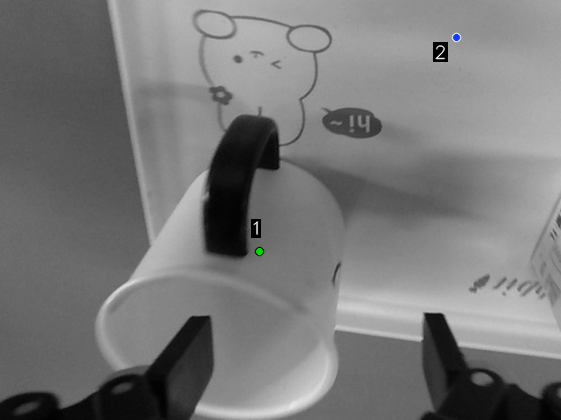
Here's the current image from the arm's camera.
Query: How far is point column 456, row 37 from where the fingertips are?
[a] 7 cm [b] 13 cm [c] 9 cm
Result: [b]
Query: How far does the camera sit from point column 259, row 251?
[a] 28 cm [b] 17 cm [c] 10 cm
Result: [b]
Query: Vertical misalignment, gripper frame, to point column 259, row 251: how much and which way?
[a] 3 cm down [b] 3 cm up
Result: [b]
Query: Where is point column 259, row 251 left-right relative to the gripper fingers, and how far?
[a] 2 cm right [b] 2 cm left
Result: [b]
